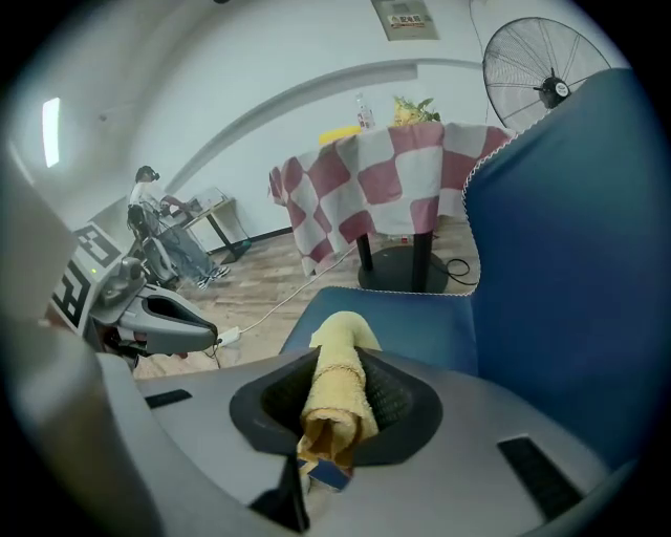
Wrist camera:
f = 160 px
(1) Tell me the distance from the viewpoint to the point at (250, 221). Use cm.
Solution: Somewhere near 202.5cm.
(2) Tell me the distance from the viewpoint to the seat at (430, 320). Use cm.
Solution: Somewhere near 27.9cm.
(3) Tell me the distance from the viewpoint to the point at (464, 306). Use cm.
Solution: Somewhere near 26.9cm.
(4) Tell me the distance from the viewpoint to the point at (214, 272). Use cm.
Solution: Somewhere near 164.2cm.
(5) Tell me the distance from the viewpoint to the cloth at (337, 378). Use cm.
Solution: Somewhere near 6.8cm.
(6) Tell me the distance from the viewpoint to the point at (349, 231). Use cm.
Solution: Somewhere near 33.6cm.
